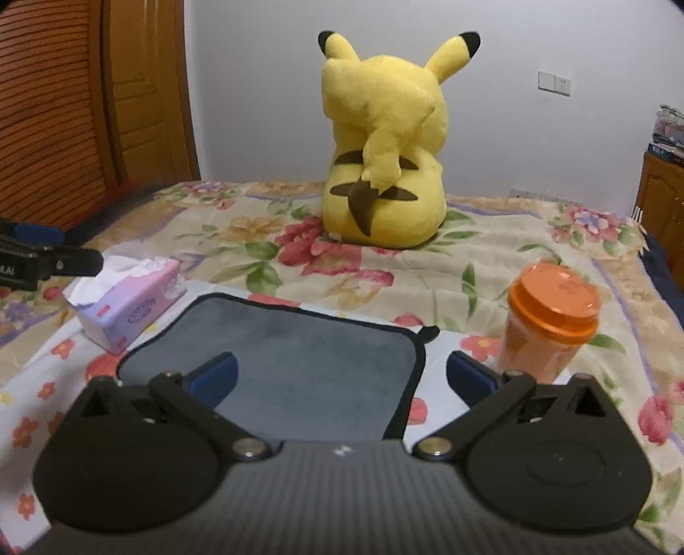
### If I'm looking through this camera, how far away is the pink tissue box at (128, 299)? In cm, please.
32.7 cm

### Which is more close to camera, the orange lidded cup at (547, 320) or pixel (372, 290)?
The orange lidded cup at (547, 320)

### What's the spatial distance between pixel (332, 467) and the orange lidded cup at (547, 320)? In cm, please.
19.6 cm

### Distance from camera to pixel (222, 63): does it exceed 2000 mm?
No

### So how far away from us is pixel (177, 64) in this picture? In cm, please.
130.6 cm

